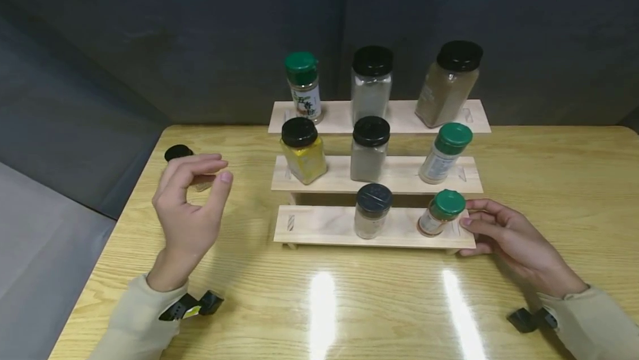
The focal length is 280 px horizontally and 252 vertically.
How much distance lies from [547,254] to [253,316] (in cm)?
40.2

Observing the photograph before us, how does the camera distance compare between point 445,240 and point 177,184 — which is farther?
point 445,240

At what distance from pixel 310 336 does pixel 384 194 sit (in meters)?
0.256

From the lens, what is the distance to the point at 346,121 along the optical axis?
0.381 m

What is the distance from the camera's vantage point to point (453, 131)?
0.305m

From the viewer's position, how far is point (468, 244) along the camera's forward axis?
1.270 ft

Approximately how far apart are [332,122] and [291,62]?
10.6 cm

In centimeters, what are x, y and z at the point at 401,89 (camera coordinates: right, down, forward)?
(13.8, -16.8, 46.2)

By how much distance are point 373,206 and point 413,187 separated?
10.6 cm

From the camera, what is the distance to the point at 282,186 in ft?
1.302

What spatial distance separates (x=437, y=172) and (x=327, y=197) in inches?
8.62

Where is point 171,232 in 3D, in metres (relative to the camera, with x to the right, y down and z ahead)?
(-0.160, 0.063, 0.302)

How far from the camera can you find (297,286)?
429 mm

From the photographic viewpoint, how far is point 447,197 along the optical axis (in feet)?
1.056

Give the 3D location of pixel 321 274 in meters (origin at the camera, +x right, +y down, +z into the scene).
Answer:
(0.004, 0.166, 0.435)

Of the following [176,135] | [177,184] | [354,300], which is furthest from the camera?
[176,135]

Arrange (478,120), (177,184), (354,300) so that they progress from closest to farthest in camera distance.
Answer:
(177,184)
(478,120)
(354,300)

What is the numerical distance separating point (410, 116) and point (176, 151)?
0.383 metres

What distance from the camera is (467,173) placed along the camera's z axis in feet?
1.250

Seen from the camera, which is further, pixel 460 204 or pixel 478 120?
pixel 478 120

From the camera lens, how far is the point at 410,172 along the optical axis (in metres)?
0.393

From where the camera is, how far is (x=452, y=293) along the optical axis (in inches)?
15.69

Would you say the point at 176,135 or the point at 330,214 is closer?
the point at 330,214
